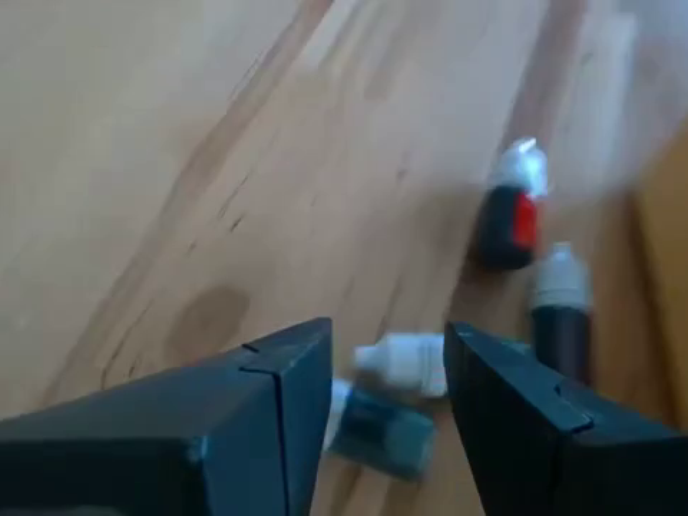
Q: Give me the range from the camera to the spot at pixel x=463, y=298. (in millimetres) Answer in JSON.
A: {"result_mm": 151}
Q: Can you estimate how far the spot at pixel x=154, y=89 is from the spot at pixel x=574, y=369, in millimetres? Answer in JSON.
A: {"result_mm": 167}
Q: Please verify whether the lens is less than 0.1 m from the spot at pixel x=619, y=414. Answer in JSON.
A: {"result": true}
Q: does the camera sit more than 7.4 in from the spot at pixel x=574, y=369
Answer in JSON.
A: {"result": false}
